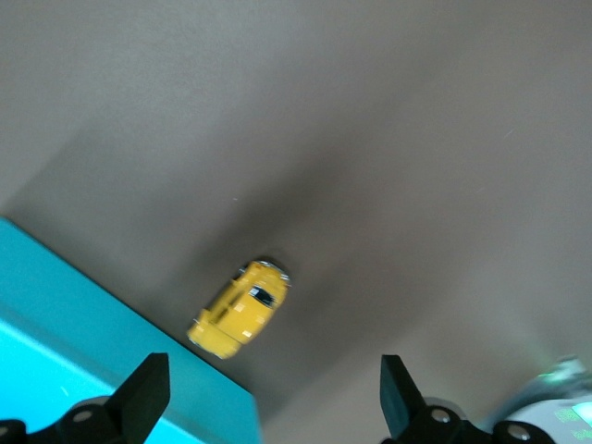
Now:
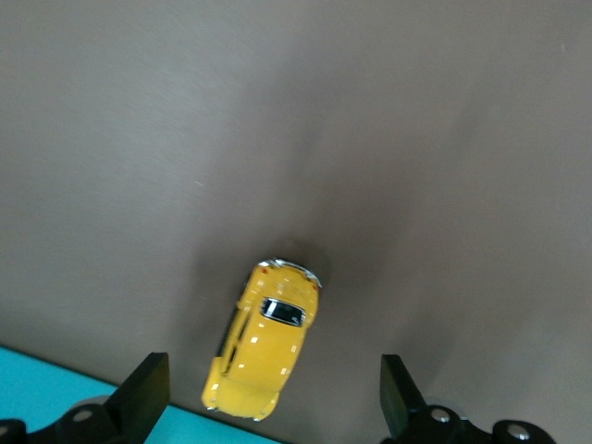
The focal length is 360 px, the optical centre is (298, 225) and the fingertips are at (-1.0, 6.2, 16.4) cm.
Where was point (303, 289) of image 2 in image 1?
[279, 285]
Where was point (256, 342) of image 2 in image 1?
[241, 310]
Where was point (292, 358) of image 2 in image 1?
[260, 327]
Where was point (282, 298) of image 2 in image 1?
[264, 287]
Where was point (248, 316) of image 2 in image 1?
[240, 293]
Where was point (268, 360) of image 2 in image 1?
[245, 323]
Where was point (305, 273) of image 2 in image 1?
[282, 275]
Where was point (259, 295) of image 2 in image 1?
[250, 281]
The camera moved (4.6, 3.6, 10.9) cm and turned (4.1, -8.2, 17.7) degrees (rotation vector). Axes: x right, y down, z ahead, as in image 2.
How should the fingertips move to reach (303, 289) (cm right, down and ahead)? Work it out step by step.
Match in image 1: (279, 285)
Lens distortion: small
Without the rotation = (279, 285) rotated by (-4.1, 8.2, -17.7) degrees = (354, 307)
Shift in x = 354 - 303 = 51 px
Pixels from centre = 354 - 298 = 56 px
Depth = (focal length * move right - pixels from centre * move ahead) / shift = (360 * 4.6 - 56 * 10.9) / 51 = (1656 - 610.4) / 51 = 1045.6 / 51 = 20.5 cm
Right of the camera = (x - centre x) * depth / focal length = (303 - 298) * 20.5 / 360 = 0.3 cm
Down from the camera = (y - centre y) * depth / focal length = (289 - 225) * 20.5 / 360 = 3.6 cm
From the fingertips = (right, down, depth) - fingertips = (0.3, 3.6, 20.5) - (-1.0, 6.2, 16.4) = (1.3, -2.6, 4.1) cm
Between the fingers? no
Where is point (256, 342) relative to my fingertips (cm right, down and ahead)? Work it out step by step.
Match in image 1: (241, 310)
Lens distortion: small
Without the rotation = (241, 310) rotated by (-4.1, 8.2, -17.7) degrees = (324, 342)
Shift in x = 324 - 256 = 68 px
Pixels from centre = 324 - 298 = 26 px
Depth = (focal length * move right - pixels from centre * move ahead) / shift = (360 * 4.6 - 26 * 10.9) / 68 = (1656 - 283.4) / 68 = 1372.6 / 68 = 20.2 cm
Right of the camera = (x - centre x) * depth / focal length = (256 - 298) * 20.2 / 360 = -2.4 cm
Down from the camera = (y - centre y) * depth / focal length = (342 - 225) * 20.2 / 360 = 6.6 cm
From the fingertips = (right, down, depth) - fingertips = (-2.4, 6.6, 20.2) - (-1.0, 6.2, 16.4) = (-1.4, 0.4, 3.8) cm
Between the fingers? no
